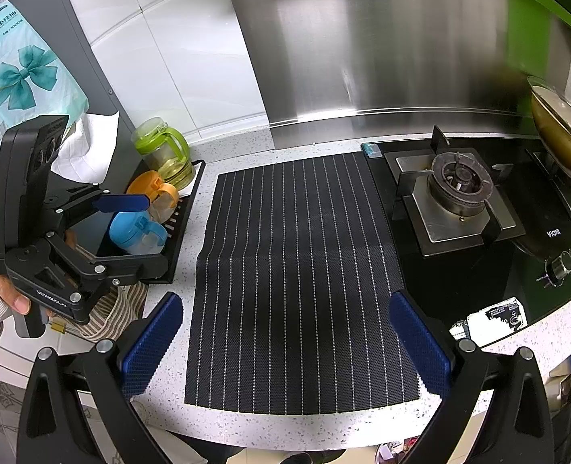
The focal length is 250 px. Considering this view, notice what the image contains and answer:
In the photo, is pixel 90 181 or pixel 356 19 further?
pixel 356 19

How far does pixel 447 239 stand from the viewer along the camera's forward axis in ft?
1.000

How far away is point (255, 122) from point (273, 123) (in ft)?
0.121

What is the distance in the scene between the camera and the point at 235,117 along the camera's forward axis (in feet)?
1.502

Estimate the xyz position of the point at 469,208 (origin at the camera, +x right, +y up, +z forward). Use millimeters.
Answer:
(280, 34, 298)

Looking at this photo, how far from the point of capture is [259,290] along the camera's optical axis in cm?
33.8

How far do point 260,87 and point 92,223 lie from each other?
0.390 metres

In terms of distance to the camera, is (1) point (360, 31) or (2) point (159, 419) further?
(1) point (360, 31)

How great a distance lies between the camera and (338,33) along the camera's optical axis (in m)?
0.313

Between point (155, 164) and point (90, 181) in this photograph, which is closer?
point (90, 181)

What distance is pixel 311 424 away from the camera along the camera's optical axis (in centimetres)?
22.4

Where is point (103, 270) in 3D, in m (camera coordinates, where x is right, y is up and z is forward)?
(-0.110, -0.024, 0.119)

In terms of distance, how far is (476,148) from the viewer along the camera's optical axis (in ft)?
1.299

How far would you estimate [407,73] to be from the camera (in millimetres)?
360

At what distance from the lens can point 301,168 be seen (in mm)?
462

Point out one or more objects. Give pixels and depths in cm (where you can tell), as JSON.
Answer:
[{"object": "black glass hob", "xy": [485, 277]}, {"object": "torn white sticker", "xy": [488, 320]}, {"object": "black tray", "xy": [187, 205], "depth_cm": 46.9}, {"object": "paper towel roll", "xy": [89, 139], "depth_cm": 23.6}, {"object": "orange-capped bottle", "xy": [157, 195], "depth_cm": 40.8}, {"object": "pale plastic bag", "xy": [13, 68]}]

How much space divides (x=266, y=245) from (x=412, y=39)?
18.00 inches

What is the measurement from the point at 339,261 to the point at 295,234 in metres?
0.081
